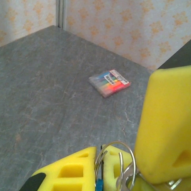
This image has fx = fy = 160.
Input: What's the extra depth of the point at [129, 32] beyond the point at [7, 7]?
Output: 139 millimeters
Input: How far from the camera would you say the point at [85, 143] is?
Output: 407 millimeters
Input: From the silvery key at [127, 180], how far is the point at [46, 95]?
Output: 465 millimeters
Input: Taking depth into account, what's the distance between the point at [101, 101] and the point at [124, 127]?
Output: 113 millimeters
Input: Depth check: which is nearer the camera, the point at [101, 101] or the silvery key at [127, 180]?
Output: The silvery key at [127, 180]
